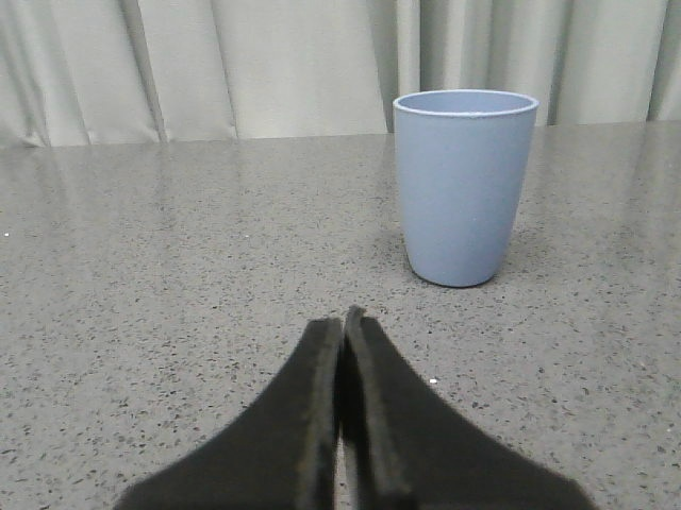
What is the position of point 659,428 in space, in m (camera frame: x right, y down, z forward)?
(0.124, 0.077, 0.205)

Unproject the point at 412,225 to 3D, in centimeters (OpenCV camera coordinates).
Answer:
(4.1, -0.3, 30.4)

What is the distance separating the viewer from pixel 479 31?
2.196 ft

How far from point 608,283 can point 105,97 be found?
57.8 centimetres

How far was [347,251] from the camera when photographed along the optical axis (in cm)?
36.0

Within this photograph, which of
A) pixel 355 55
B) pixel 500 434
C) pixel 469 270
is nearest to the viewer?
pixel 500 434

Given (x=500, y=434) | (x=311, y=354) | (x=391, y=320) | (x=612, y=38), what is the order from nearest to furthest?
1. (x=311, y=354)
2. (x=500, y=434)
3. (x=391, y=320)
4. (x=612, y=38)

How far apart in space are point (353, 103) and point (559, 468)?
0.54m

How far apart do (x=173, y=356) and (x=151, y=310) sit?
50 mm

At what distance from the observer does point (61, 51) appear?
61.3 cm

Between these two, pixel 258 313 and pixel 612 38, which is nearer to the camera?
pixel 258 313

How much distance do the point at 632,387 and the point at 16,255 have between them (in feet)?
1.26

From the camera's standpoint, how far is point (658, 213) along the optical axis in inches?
16.09

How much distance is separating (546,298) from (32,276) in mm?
316

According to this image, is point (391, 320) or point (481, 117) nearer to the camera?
point (481, 117)

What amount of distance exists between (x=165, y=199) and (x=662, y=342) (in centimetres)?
38.7

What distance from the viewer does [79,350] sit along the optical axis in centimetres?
26.2

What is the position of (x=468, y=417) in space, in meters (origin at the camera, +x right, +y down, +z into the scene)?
(0.052, 0.075, 0.213)

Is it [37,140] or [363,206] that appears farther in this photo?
[37,140]

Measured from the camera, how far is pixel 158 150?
622mm

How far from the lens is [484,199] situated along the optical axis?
27.6 cm

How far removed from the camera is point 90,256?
0.36 m

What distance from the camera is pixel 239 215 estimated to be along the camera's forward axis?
42.8cm
